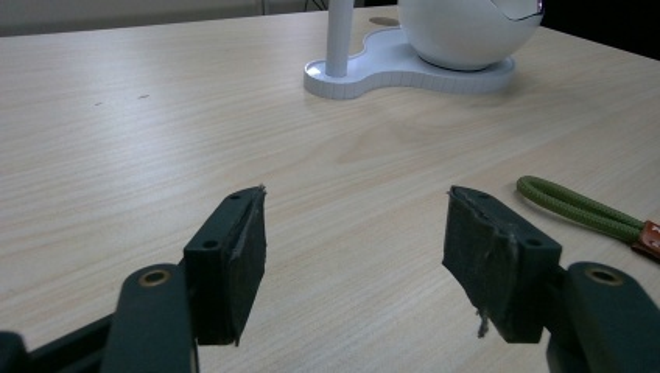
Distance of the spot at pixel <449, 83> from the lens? 314 mm.
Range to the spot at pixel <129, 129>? 234 mm.
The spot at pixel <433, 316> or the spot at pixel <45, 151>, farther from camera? The spot at pixel <45, 151>.
